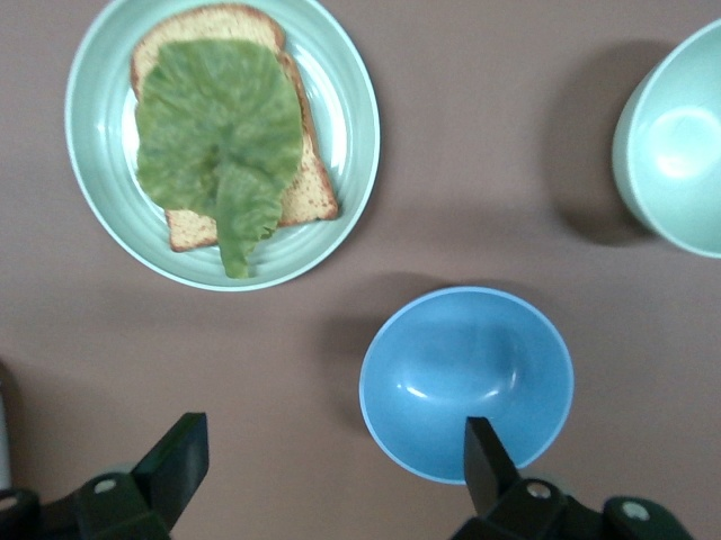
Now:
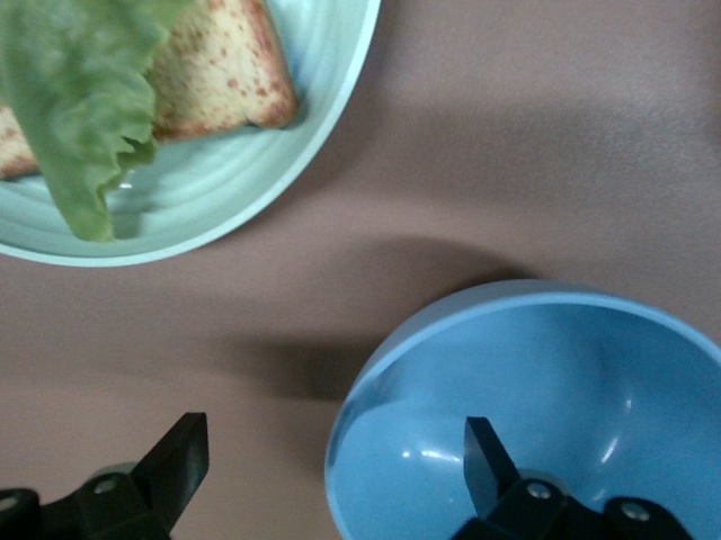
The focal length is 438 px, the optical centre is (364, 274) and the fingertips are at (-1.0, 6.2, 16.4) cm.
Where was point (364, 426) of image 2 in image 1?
[378, 365]
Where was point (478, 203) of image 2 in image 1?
[430, 252]
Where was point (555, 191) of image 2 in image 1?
[469, 244]
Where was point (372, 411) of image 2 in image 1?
[382, 356]
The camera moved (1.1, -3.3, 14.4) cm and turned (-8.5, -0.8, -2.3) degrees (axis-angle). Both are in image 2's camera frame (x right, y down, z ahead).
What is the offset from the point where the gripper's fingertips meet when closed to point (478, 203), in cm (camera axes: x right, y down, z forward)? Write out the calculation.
Match in image 1: (430, 252)
Lens distortion: small
Without the rotation = (430, 252) rotated by (8.5, 0.8, 2.3) degrees = (440, 189)
Shift in x = 440 − 478 = -38 px
Pixels from centre = 440 − 364 = 76 px
Depth = (focal length × move right − pixels from centre × move ahead) ÷ shift = (438 × 1.1 − 76 × 14.4) ÷ (-38) = (481.8 − 1094.4) ÷ (-38) = -612.6 ÷ (-38) = 16.1 cm
Right of the camera = (x − centre x) × depth ÷ focal length = (478 − 364) × 16.1 ÷ 438 = 4.2 cm
Down from the camera = (y − centre y) × depth ÷ focal length = (203 − 274) × 16.1 ÷ 438 = -2.6 cm
From the fingertips = (right, down, depth) − fingertips = (4.2, -2.6, 16.1) − (-1.0, 6.2, 16.4) = (5.2, -8.8, -0.3) cm
Between the fingers? no
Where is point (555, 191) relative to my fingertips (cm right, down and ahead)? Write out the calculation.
Match in image 1: (469, 244)
Lens distortion: small
Without the rotation = (469, 244) rotated by (8.5, 0.8, 2.3) degrees = (480, 182)
Shift in x = 480 − 555 = -75 px
Pixels from centre = 480 − 364 = 116 px
Depth = (focal length × move right − pixels from centre × move ahead) ÷ shift = (438 × 1.1 − 116 × 14.4) ÷ (-75) = (481.8 − 1670.4) ÷ (-75) = -1188.6 ÷ (-75) = 15.8 cm
Right of the camera = (x − centre x) × depth ÷ focal length = (555 − 364) × 15.8 ÷ 438 = 6.9 cm
Down from the camera = (y − centre y) × depth ÷ focal length = (191 − 274) × 15.8 ÷ 438 = -3.0 cm
From the fingertips = (right, down, depth) − fingertips = (6.9, -3.0, 15.8) − (-1.0, 6.2, 16.4) = (7.9, -9.2, -0.6) cm
Between the fingers? no
